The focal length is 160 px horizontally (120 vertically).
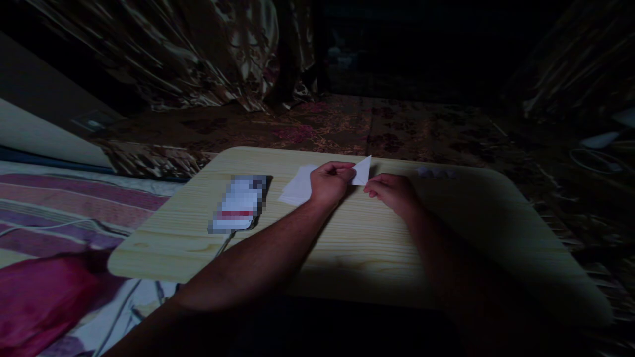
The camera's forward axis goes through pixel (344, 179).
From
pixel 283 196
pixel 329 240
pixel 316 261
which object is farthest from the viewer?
pixel 283 196

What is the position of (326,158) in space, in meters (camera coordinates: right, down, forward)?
(-0.050, -0.079, 0.446)

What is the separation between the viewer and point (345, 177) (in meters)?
0.288

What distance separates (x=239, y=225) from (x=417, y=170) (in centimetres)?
43.0

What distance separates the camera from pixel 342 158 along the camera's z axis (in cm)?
44.9

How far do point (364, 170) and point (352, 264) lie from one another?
0.724ft

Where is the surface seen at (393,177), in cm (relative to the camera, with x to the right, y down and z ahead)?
(9.6, -0.7, 30.4)

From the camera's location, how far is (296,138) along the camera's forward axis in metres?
0.785

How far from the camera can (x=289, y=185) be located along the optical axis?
36.8 cm

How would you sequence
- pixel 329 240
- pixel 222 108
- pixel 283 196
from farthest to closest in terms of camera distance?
pixel 222 108 → pixel 283 196 → pixel 329 240

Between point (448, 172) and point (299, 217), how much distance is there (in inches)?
15.87

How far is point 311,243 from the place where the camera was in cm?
26.3

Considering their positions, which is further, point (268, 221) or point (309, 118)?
point (309, 118)

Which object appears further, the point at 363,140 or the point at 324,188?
the point at 363,140

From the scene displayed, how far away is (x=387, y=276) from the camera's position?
0.250 m

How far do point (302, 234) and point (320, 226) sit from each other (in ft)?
0.134

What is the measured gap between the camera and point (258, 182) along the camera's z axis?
1.134 feet

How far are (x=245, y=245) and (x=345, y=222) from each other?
167mm

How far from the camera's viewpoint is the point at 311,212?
25.4cm

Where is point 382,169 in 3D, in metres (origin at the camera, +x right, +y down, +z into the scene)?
(0.103, -0.036, 0.415)

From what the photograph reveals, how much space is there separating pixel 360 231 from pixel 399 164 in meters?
0.254

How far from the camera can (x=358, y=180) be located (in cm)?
32.4
